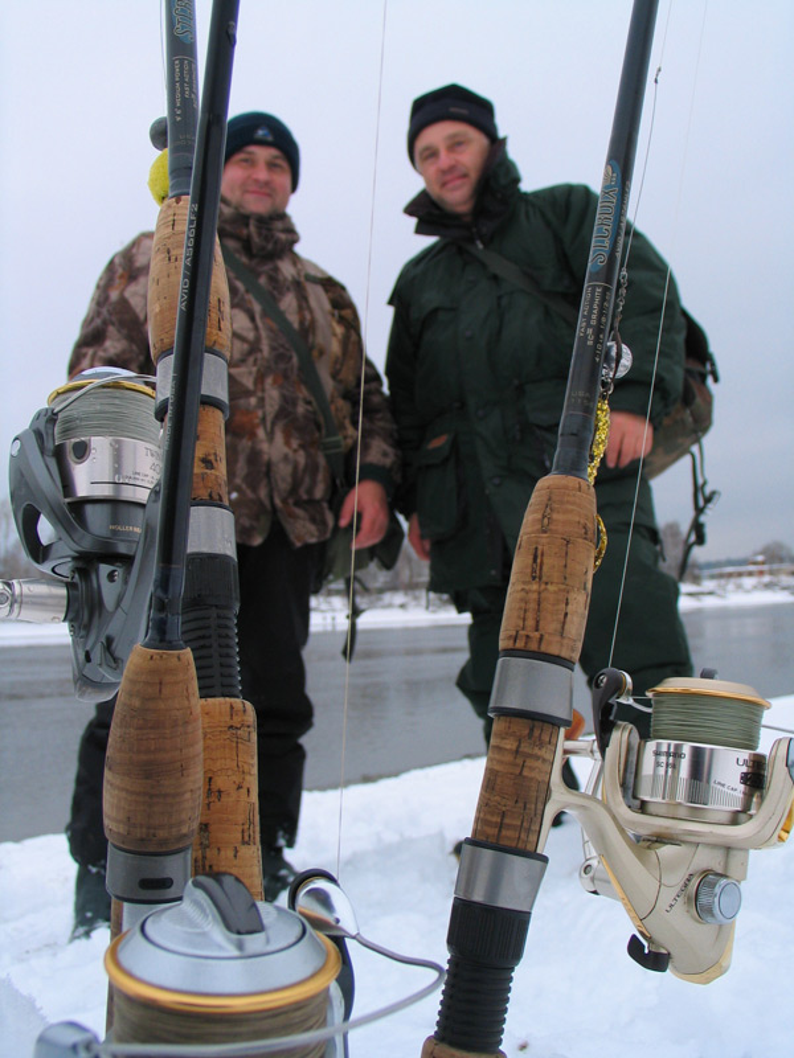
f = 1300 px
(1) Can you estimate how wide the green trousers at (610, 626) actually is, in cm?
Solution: 41.0 cm
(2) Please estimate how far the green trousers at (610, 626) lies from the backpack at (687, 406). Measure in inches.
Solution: 20.7 in
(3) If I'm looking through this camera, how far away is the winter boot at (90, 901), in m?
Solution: 2.408 m
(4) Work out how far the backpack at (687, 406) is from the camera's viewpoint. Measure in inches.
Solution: 107.2 in
